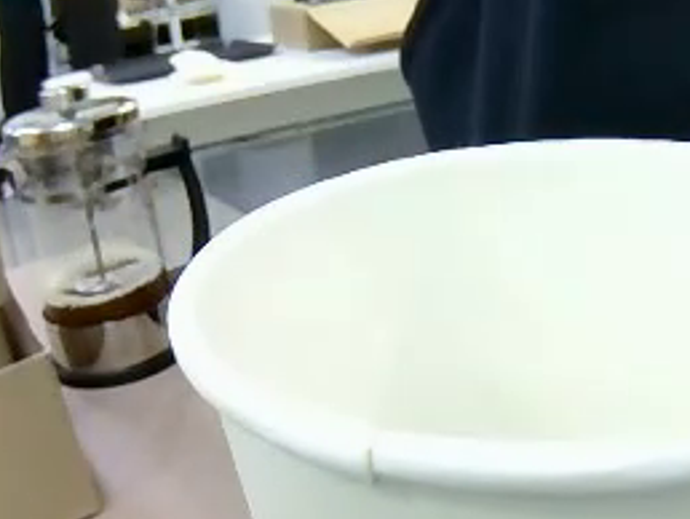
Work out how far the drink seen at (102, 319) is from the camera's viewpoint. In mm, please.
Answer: Approximately 603 mm.
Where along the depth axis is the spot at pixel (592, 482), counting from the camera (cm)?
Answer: It's roughly 6.3 cm from the lens.
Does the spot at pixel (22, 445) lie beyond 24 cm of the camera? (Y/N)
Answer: Y
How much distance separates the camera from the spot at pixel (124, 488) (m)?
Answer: Approximately 0.500 m.
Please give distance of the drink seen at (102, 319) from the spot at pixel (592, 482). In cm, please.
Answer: I'd say 56.6 cm.
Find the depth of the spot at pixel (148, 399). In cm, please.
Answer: It's 58.8 cm away.
